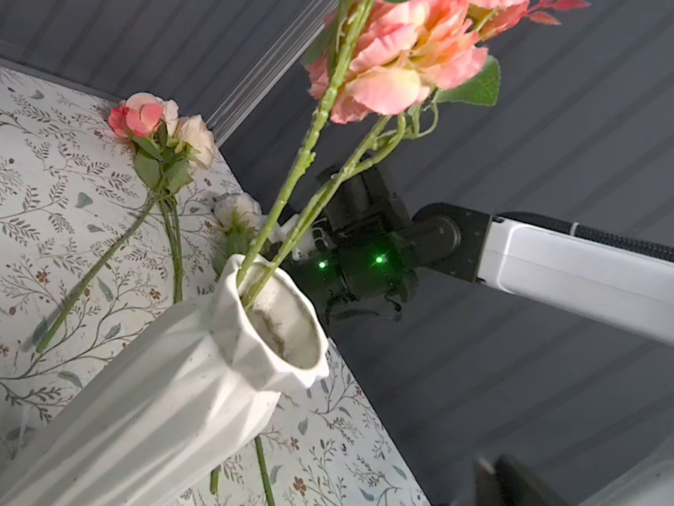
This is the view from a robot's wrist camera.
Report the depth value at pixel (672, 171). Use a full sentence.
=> From the lens, pixel (672, 171) is about 0.717 m away.
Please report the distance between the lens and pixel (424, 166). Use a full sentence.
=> Along the camera's viewing axis, pixel (424, 166) is 0.846 m out.
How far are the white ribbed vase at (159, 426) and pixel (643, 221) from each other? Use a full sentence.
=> As the crow flies, the white ribbed vase at (159, 426) to pixel (643, 221) is 0.679 m.
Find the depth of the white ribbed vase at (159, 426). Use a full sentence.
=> Along the camera's viewing axis, the white ribbed vase at (159, 426) is 0.248 m out.
